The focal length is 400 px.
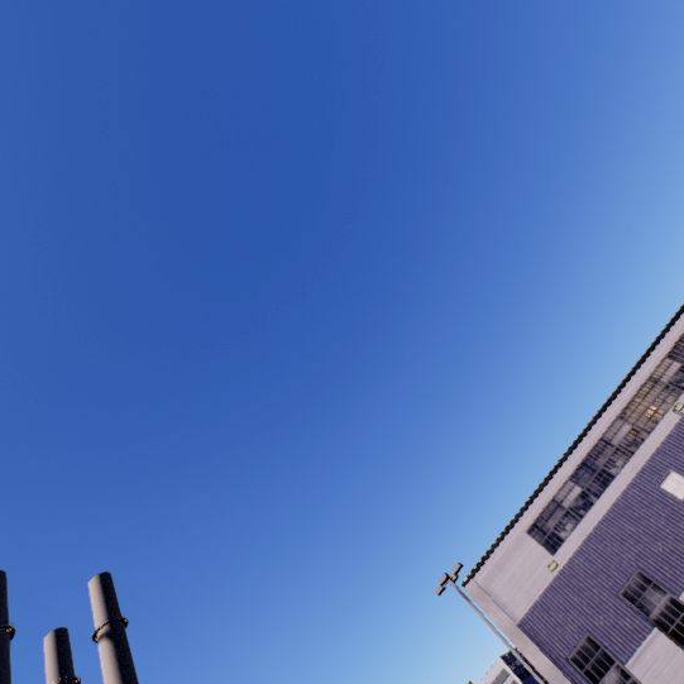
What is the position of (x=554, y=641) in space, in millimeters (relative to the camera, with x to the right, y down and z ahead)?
(9319, 13173, 17991)

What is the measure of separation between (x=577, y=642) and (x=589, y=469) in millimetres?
7420

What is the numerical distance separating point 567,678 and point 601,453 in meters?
9.74

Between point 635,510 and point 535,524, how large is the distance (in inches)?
169

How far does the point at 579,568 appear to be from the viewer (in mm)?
18647

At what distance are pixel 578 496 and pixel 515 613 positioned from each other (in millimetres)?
6280

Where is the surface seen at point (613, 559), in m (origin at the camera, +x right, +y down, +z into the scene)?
(12.00, 9.62, 18.18)

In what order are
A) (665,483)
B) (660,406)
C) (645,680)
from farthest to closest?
(660,406) → (665,483) → (645,680)

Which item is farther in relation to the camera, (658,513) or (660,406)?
(660,406)

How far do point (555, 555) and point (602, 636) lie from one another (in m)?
3.21

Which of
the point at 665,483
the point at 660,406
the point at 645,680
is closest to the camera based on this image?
the point at 645,680

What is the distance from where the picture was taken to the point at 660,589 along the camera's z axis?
17133 millimetres

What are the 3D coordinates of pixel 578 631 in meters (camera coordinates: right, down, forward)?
(10.22, 12.54, 17.75)

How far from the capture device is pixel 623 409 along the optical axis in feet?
67.3

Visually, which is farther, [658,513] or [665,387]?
[665,387]

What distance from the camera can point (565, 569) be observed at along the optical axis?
18.9 m

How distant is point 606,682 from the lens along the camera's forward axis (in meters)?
16.8

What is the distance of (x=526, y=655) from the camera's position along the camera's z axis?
1811cm

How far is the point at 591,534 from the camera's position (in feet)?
62.3

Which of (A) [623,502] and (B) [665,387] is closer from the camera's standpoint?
(A) [623,502]

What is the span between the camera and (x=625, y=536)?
18.3m

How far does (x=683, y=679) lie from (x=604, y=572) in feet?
12.7

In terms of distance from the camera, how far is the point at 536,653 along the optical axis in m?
18.0
